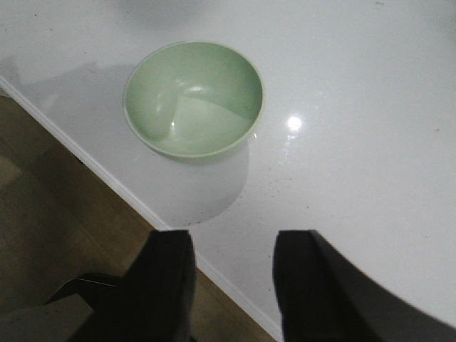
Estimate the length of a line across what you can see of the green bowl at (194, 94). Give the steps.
Actual size ≈ 12.9 cm
Opposite edges: (123, 99), (262, 99)
Size in pixels = 262 - 123 = 139 px
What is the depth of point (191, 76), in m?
0.376
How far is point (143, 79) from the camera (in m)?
0.349
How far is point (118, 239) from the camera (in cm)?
107.8
